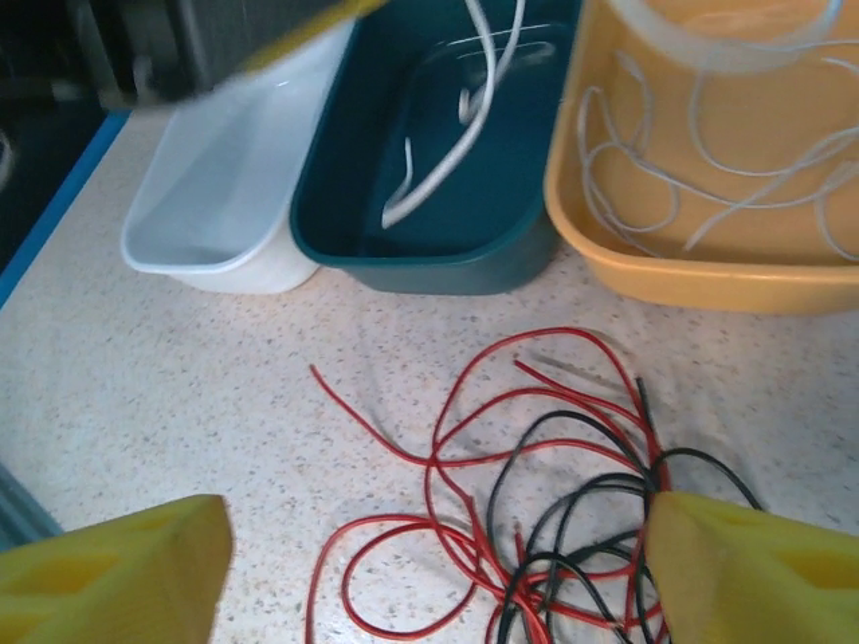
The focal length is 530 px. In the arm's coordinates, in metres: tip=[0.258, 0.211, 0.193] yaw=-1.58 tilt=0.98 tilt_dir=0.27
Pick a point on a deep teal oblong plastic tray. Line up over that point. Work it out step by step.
Deep teal oblong plastic tray: at (424, 46)
Going straight down, the gripper lands at: (590, 563)
Error right in the picture ≈ -0.071 m
Error up in the picture ≈ 0.369 m
Picture right, in the arm's axes = (cos(yaw), sin(yaw)) = (cos(-1.58), sin(-1.58)) = (-0.009, -1.000)
Picture up, in the arm's axes = (-sin(yaw), cos(yaw)) = (1.000, -0.009)
Move = error right × picture right + error up × picture up = -0.071 × (-0.009, -1.000) + 0.369 × (1.000, -0.009) = (0.370, 0.068) m
Target = tip + move = (0.258, 0.211) + (0.370, 0.068) = (0.628, 0.279) m
Distance to move = √(0.370² + 0.068²) = 0.376 m
Lined up before the move (within 0.02 m)? 0.376 ≥ 0.02, so no
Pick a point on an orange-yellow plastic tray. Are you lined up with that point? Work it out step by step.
Orange-yellow plastic tray: at (749, 244)
Going straight down, the gripper lands at: (590, 563)
Error right in the picture ≈ 0.100 m
Error up in the picture ≈ 0.144 m
Picture right, in the arm's axes = (cos(yaw), sin(yaw)) = (cos(-1.58), sin(-1.58)) = (-0.009, -1.000)
Picture up, in the arm's axes = (-sin(yaw), cos(yaw)) = (1.000, -0.009)
Move = error right × picture right + error up × picture up = 0.100 × (-0.009, -1.000) + 0.144 × (1.000, -0.009) = (0.143, -0.101) m
Target = tip + move = (0.258, 0.211) + (0.143, -0.101) = (0.401, 0.110) m
Distance to move = √(0.143² + (-0.101)²) = 0.175 m
Lined up (within 0.02 m)? 0.175 ≥ 0.02, so no
